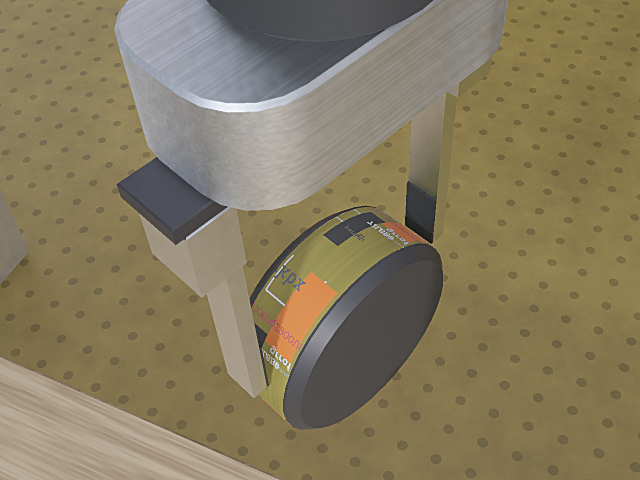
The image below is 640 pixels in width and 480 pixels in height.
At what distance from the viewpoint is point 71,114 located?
1.750 m

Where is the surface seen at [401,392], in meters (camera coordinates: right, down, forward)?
(0.124, 0.231, 1.311)

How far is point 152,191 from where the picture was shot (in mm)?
212

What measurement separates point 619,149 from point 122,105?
981 mm

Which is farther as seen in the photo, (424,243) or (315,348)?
(424,243)

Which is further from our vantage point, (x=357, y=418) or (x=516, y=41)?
(x=516, y=41)

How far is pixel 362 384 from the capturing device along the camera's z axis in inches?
13.20

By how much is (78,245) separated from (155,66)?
139.3cm

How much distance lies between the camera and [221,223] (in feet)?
0.715

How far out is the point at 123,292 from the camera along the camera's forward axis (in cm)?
145.4

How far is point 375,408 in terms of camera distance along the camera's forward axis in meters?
1.295

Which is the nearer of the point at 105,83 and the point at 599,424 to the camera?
the point at 599,424

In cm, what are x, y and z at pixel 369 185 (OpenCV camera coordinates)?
(9.1, -10.0, 159.1)

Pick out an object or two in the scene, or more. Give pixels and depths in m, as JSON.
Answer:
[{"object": "can", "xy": [342, 314], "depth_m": 0.288}]

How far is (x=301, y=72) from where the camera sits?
0.185m

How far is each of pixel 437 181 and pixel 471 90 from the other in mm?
1493

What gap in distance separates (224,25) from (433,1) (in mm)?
48

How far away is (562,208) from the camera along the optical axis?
1.537 m
